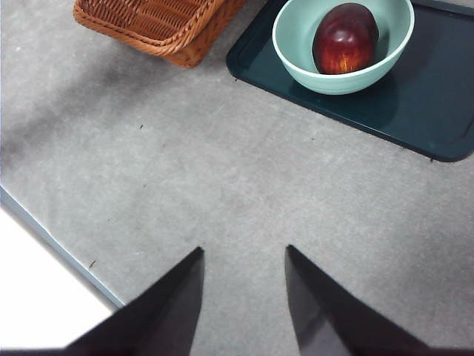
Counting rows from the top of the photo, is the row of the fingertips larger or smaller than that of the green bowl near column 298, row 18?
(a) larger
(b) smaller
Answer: a
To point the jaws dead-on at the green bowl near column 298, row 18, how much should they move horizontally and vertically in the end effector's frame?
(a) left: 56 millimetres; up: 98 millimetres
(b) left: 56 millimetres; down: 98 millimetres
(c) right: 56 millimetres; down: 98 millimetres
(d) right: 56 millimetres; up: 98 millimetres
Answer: d
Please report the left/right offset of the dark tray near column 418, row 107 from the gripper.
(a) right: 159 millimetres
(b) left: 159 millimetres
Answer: a
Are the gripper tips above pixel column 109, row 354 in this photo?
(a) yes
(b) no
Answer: a
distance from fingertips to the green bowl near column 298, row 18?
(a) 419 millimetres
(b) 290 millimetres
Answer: b
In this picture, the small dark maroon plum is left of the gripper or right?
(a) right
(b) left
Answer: a
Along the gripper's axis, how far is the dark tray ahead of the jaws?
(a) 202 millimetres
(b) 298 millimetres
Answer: a
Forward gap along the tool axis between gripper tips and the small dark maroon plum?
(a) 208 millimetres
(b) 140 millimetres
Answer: a
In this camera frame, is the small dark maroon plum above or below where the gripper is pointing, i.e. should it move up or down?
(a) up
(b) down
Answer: a
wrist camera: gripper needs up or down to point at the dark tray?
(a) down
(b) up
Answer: b
